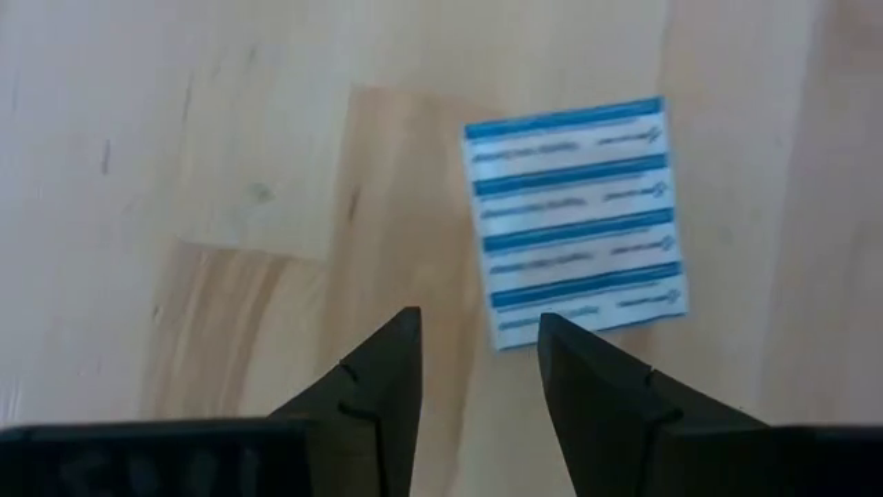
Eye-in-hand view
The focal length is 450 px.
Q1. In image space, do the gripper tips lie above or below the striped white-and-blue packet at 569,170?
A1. In the camera image, the gripper tips are below the striped white-and-blue packet at 569,170.

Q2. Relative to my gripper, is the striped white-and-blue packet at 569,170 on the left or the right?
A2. Looks like right.

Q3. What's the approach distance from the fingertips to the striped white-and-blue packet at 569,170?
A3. Roughly 1.2 inches ahead of the tips.

